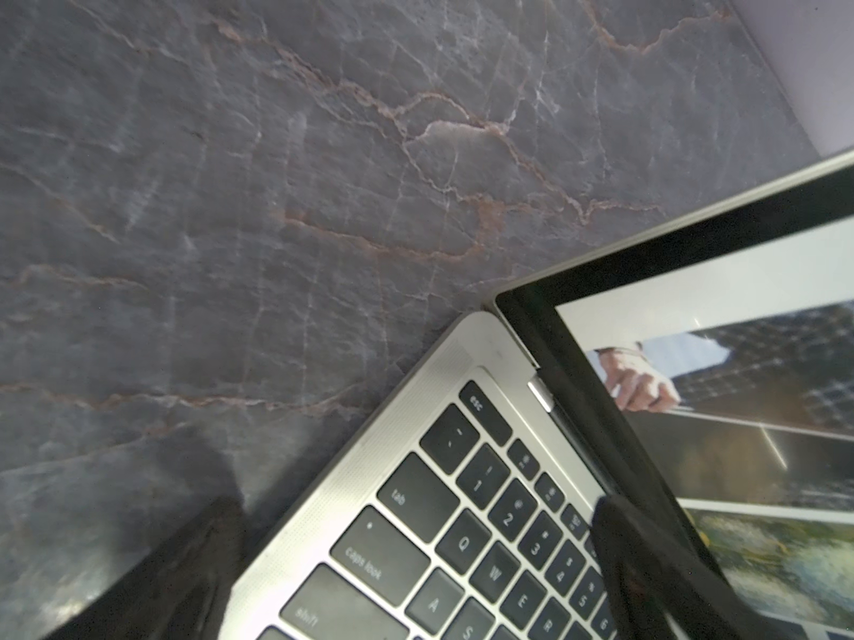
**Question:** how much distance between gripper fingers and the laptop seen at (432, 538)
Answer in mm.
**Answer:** 23 millimeters

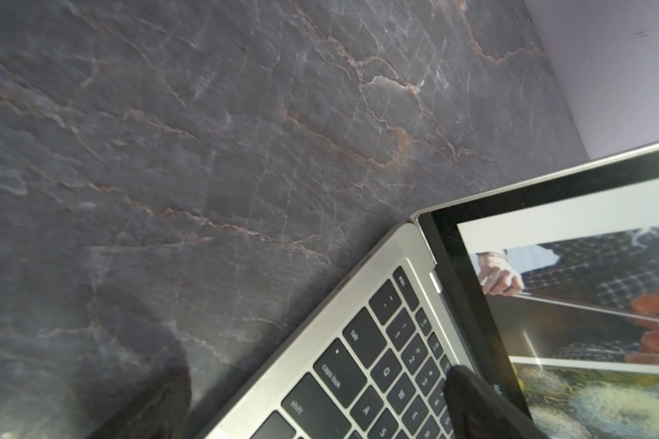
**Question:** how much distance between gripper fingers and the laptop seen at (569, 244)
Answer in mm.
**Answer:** 120 millimeters

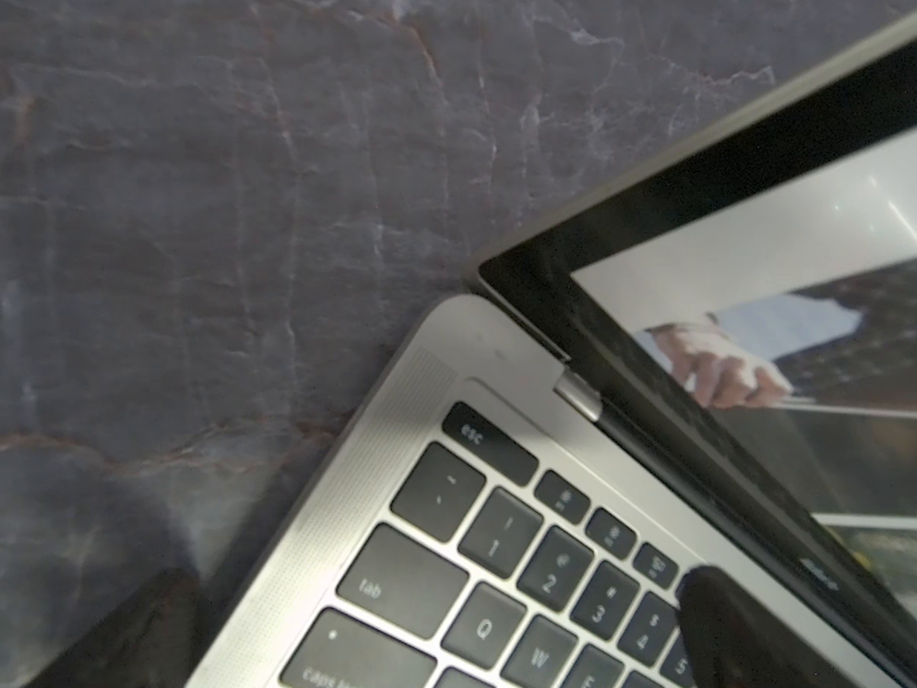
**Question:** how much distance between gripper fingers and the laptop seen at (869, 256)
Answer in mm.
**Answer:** 87 millimeters

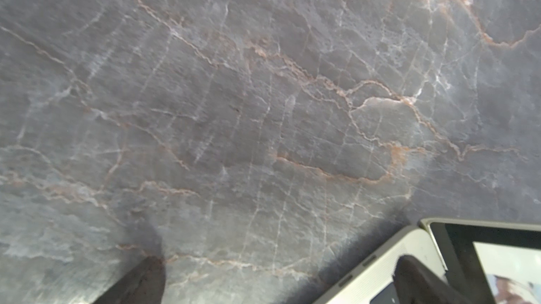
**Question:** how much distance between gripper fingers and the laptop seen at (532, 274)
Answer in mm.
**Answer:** 106 millimeters

